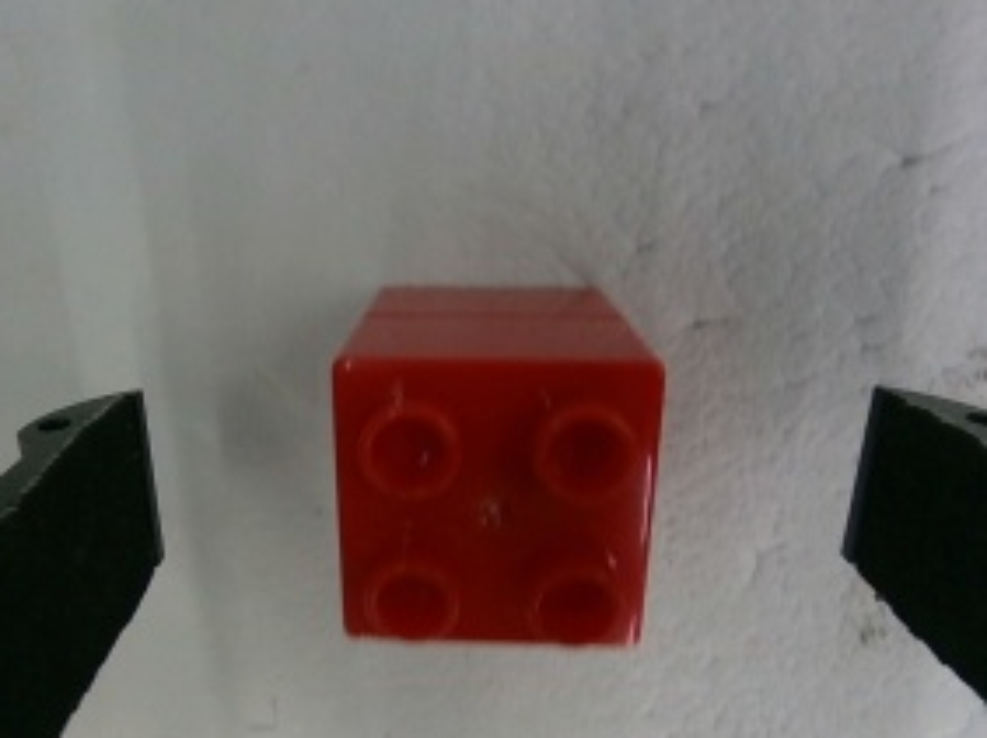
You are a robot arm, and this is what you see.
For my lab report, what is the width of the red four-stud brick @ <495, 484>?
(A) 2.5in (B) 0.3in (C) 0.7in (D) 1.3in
D

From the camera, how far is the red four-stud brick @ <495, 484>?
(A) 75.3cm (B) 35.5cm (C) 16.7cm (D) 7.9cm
D

